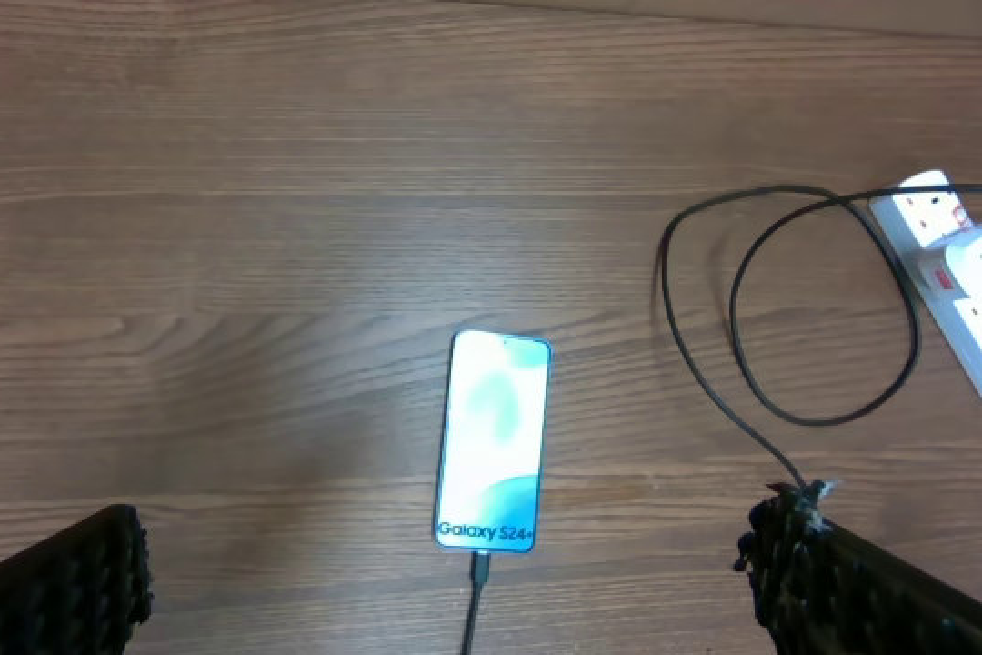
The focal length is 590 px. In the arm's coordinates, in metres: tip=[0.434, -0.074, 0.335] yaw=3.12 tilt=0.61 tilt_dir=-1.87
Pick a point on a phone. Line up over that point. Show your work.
Phone: pixel (501, 362)
Going straight down, the gripper lands at: (342, 431)
Error right in the image ≈ 0.117 m
Error up in the image ≈ 0.052 m
Image right, in the arm's axes = (cos(yaw), sin(yaw)) = (cos(3.12), sin(3.12)) = (-1.000, 0.022)
Image up, in the arm's axes = (-sin(yaw), cos(yaw)) = (-0.022, -1.000)
Move = error right * image right + error up * image up = 0.117 * (-1.000, 0.022) + 0.052 * (-0.022, -1.000) = (-0.118, -0.049) m
New position = tip + move = (0.434, -0.074) + (-0.118, -0.049) = (0.316, -0.123) m
Distance to move = sqrt((-0.118)^2 + (-0.049)^2) = 0.128 m
Lined up to begin with (within 0.02 m)? 0.128 >= 0.02, so no
